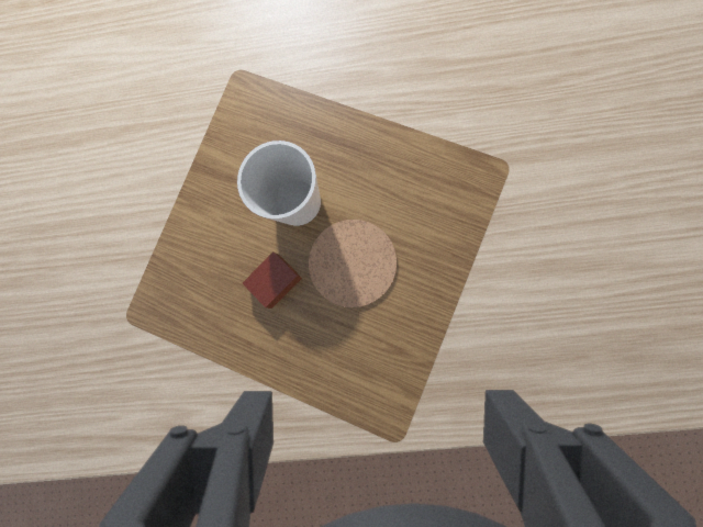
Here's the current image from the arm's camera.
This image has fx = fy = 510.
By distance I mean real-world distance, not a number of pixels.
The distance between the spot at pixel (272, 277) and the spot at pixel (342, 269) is 6.9 cm.
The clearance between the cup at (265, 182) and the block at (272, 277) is 3.0 cm.
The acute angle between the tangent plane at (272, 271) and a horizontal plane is 0 degrees.
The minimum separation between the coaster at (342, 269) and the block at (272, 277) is 0.9 cm.
